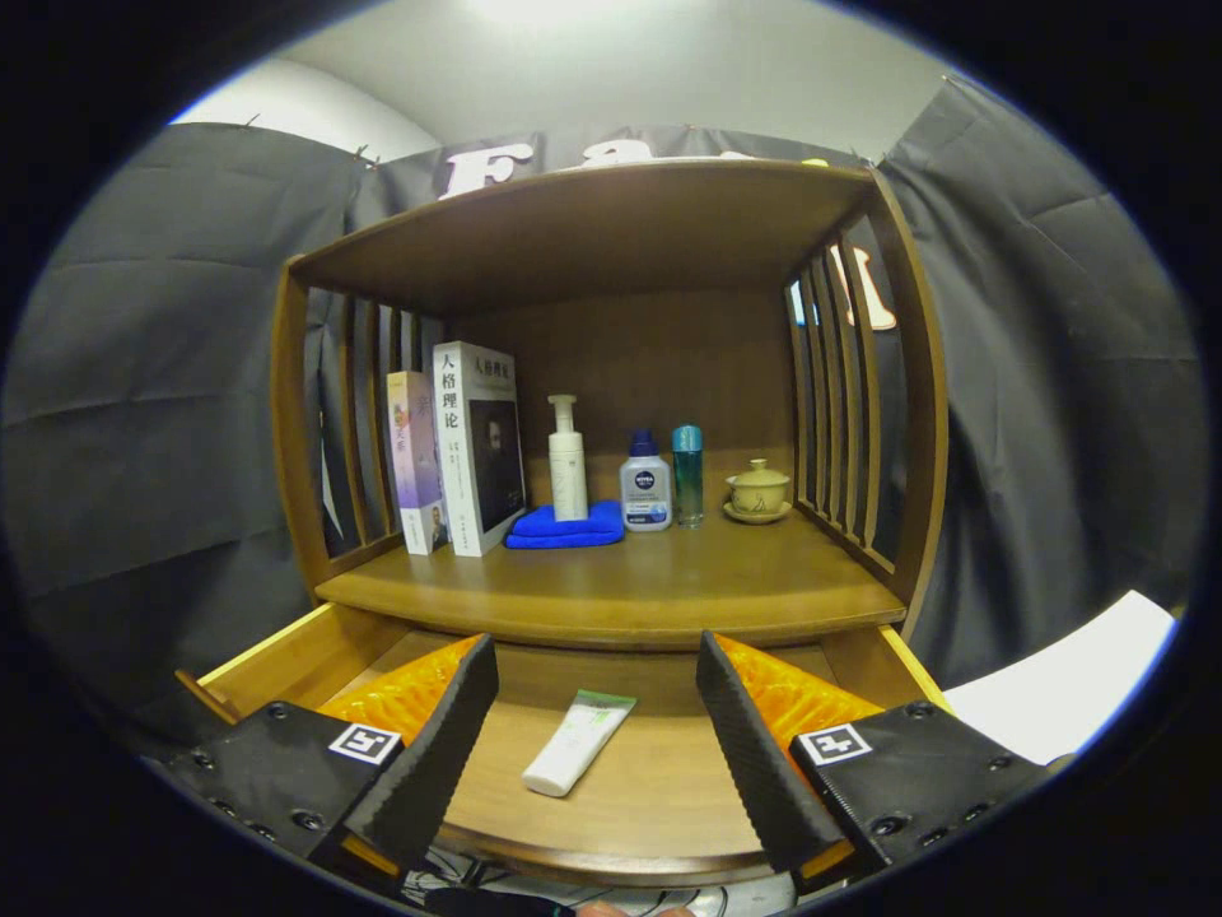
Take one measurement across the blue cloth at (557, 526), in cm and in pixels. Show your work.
Physical span ≈ 13.0 cm
Edge pixels: (512, 530), (622, 521)
Apparent span = √((622 - 512)² + (530 - 521)²) = 110 px
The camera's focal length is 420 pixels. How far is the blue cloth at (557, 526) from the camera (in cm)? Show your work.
Depth = focal length × physical span / apparent span = 420 × 13.0 / 110 = 49.6 cm
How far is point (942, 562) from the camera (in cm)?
83.7
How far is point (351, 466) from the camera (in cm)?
41.1
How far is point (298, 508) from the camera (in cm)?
32.8
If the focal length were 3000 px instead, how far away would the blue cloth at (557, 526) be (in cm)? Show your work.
Depth = focal length × physical span / apparent span = 3000 × 13.0 / 110 = 354.5 cm
